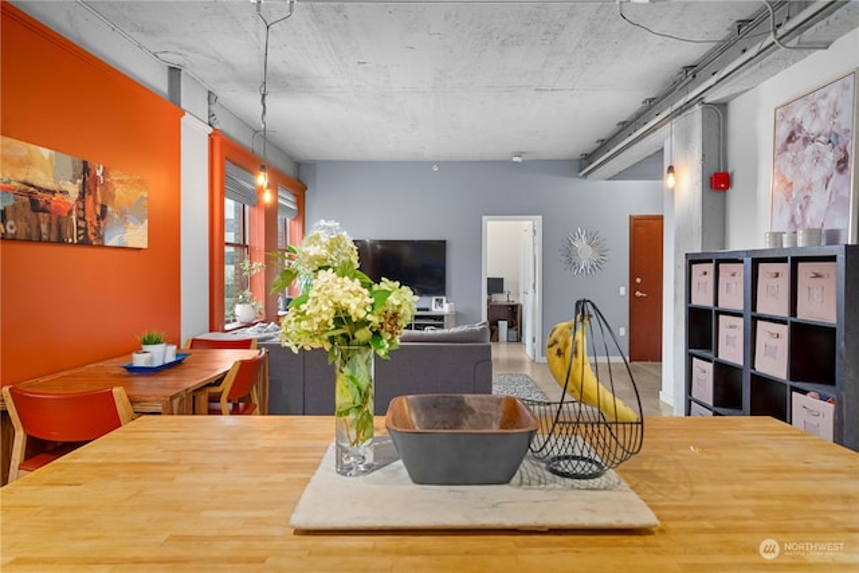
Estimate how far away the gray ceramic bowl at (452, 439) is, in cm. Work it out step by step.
Edges: (385, 424), (538, 424)
True span ≈ 27.2 cm
Apparent span = 538 − 385 = 153 px
Focal length ≈ 520 px
Distance = focal length × true span / apparent span = 520 × 27.2 / 153 = 92.4 cm
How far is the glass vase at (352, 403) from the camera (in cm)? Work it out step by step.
Edges: (355, 346), (354, 475)
True span ≈ 25.2 cm
Apparent span = √((355 − 354)² + (475 − 346)²) = 129 px
Distance = focal length × true span / apparent span = 520 × 25.2 / 129 = 101.6 cm
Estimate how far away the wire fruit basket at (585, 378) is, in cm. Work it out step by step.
Edges: (576, 300), (596, 477)
True span ≈ 38.0 cm
Apparent span = √((596 − 576)² + (477 − 300)²) = 178 px
Distance = focal length × true span / apparent span = 520 × 38.0 / 178 = 111.0 cm
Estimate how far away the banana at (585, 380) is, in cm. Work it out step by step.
Edges: (560, 322), (619, 422)
True span ≈ 24.8 cm
Apparent span = √((619 − 560)² + (422 − 322)²) = 116 px
Distance = focal length × true span / apparent span = 520 × 24.8 / 116 = 111.2 cm
